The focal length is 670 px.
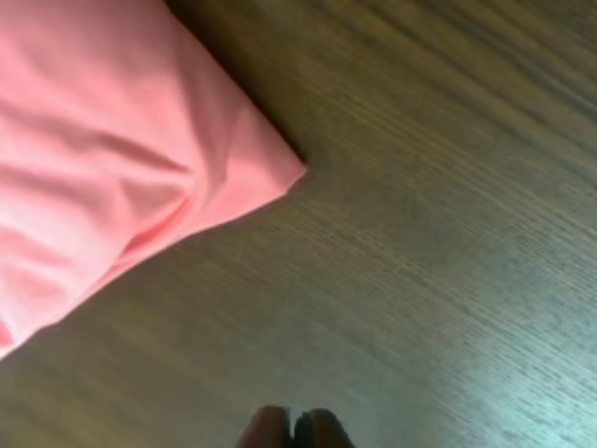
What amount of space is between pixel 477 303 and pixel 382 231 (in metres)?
0.047

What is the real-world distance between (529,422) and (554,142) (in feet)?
0.399

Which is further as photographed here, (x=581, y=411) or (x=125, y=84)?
(x=581, y=411)

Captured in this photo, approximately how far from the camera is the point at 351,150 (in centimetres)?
25.2

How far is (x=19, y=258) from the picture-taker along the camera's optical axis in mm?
258

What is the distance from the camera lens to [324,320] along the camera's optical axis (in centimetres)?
28.6

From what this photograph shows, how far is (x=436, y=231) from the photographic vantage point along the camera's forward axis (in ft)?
0.846

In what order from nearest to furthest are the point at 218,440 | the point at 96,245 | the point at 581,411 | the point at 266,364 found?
the point at 96,245, the point at 581,411, the point at 266,364, the point at 218,440

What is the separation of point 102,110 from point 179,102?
0.087 feet

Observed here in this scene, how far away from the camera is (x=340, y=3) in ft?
0.755

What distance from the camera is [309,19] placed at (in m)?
0.235

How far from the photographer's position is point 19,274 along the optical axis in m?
0.261

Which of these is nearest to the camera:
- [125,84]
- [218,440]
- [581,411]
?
[125,84]

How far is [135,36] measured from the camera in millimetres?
225

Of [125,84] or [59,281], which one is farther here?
[59,281]

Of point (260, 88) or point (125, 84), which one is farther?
point (260, 88)

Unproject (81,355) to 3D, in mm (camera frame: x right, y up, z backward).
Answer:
(-105, -63, -327)

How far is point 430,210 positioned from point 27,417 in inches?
9.50

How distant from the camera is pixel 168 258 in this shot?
0.958ft

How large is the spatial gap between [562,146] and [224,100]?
0.120 meters

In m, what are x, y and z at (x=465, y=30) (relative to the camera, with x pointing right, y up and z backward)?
(0.056, 0.066, -0.225)

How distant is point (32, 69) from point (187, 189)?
0.066 metres

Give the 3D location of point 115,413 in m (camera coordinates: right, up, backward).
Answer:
(-0.091, -0.094, -0.338)
